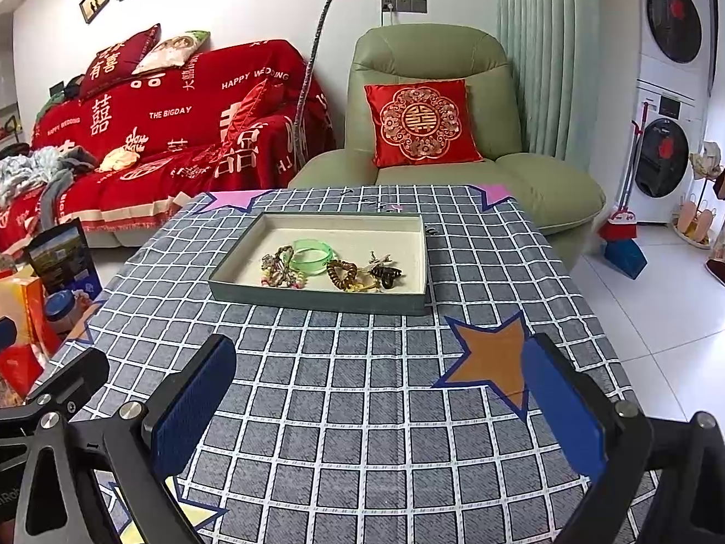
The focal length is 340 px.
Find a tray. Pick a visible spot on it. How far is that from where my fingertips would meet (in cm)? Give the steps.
Where the fingertips would meet: pixel (379, 334), depth ~ 12.9 cm
Tray: pixel (353, 234), depth ~ 57.4 cm
Ahead = object depth - fingertip depth = 57.4 - 12.9 = 44.5 cm
Right of the fingertips ~ -4.0 cm
Down from the fingertips ~ -4.8 cm
Straight-line distance = sqrt(ahead**2 + right**2 + down**2) = sqrt(44.5**2 + (-4.0)**2 + (-4.8)**2) = 44.9 cm
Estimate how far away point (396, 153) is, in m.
1.21
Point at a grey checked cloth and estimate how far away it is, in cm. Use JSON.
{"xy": [341, 467], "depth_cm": 24.3}
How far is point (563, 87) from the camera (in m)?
1.06
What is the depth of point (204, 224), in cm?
62.8
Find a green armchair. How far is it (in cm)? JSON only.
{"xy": [558, 194], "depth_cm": 88.8}
